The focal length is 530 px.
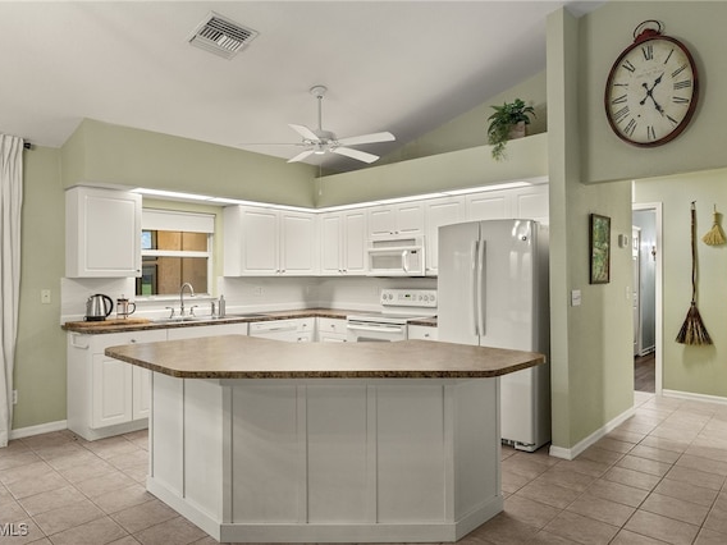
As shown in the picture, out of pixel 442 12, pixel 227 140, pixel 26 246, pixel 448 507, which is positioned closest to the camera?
pixel 448 507

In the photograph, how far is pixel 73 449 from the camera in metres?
3.96

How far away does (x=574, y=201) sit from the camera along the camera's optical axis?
3.89 metres

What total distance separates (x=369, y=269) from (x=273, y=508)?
11.1ft

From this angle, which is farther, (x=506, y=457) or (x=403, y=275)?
(x=403, y=275)

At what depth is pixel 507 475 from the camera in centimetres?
346

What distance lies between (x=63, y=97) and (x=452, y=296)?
11.0 feet

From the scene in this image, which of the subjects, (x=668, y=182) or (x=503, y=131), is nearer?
(x=503, y=131)

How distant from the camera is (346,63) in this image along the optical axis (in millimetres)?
4127

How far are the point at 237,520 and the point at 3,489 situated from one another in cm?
175

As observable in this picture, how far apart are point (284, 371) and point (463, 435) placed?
0.97m

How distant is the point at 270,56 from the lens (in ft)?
12.7

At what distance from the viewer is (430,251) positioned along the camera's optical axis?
206 inches

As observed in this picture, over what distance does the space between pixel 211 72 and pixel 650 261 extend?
7.29 m

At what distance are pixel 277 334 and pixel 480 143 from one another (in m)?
2.83

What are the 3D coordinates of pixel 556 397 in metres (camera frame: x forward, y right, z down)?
(3.86, 1.40, 0.91)

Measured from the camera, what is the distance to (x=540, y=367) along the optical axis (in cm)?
399

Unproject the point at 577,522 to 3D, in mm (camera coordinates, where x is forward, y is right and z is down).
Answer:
(2813, 1131, 1321)

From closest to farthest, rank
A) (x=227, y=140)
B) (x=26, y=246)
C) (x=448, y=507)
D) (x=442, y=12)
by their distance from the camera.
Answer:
(x=448, y=507), (x=442, y=12), (x=26, y=246), (x=227, y=140)

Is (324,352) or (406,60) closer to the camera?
(324,352)

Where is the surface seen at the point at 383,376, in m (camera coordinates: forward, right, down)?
(2.33, 0.09, 0.46)

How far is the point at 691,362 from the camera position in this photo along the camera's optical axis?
5.51 m

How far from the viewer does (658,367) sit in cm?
569
